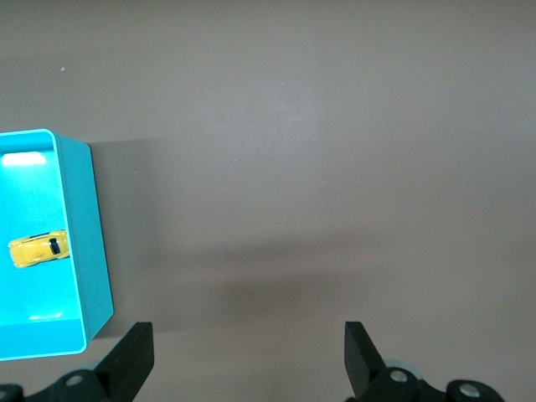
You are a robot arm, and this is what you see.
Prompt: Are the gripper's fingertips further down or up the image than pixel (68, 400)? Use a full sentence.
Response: In the image, the gripper's fingertips appear further up.

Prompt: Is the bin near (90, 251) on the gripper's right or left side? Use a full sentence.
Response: With the gripper as reference, the bin near (90, 251) sits to the left.

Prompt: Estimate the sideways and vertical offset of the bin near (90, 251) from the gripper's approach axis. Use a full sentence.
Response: In the gripper's frame, pointing the fingers straight at the bin near (90, 251) calls for a shift of 10.6 inches to the left and 1.6 inches down.

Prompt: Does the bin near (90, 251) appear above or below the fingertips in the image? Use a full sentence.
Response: In the image, the bin near (90, 251) is above the fingertips.

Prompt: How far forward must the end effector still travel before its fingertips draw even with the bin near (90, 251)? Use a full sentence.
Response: Along the gripper's pointing direction, the bin near (90, 251) lies ahead of the fingertips by 13.2 inches.

